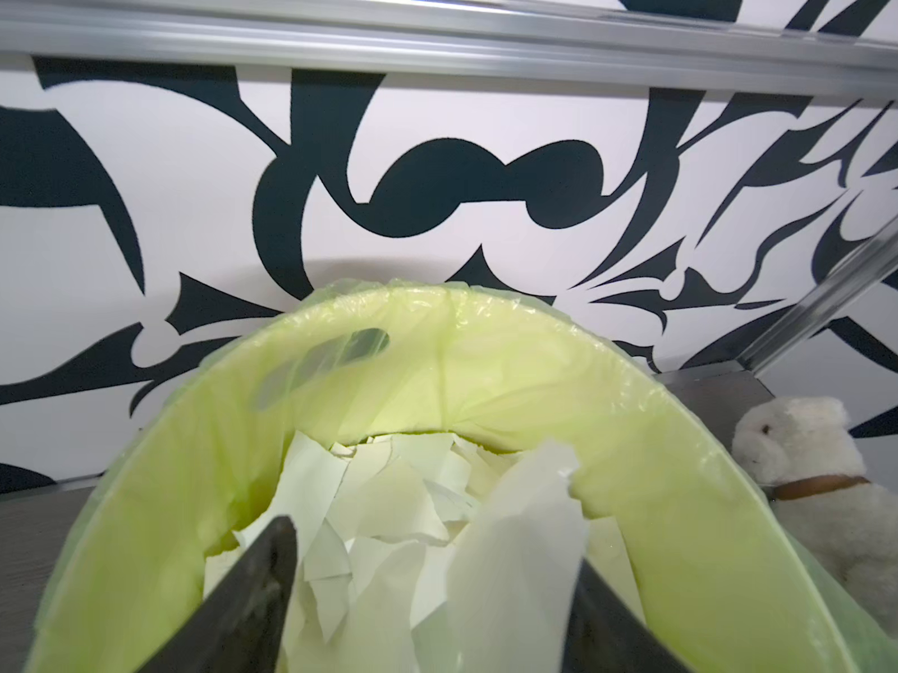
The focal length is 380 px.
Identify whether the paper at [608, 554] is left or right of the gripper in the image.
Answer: Relative to the end effector, the paper at [608, 554] falls on the right.
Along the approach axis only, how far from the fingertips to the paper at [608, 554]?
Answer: The forward offset of the paper at [608, 554] from the gripper's fingertips along the gripper's pointing direction is 7.9 centimeters.
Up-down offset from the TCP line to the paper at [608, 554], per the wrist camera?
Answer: In the gripper frame, the vertical correction needed to align with the paper at [608, 554] is 12.7 centimeters down.
